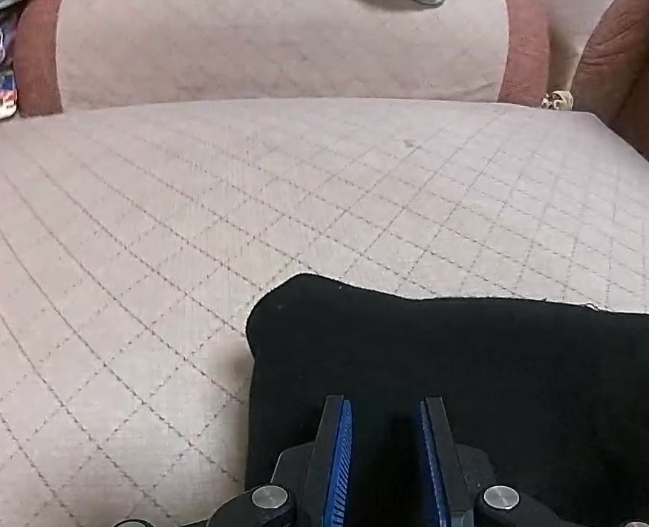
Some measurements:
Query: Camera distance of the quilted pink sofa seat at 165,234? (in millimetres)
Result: 322 mm
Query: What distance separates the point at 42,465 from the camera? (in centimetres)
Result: 17.8 cm
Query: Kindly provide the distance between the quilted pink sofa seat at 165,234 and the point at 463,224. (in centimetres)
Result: 22.9 cm
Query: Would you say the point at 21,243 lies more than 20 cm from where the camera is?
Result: Yes
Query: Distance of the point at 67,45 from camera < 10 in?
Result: No
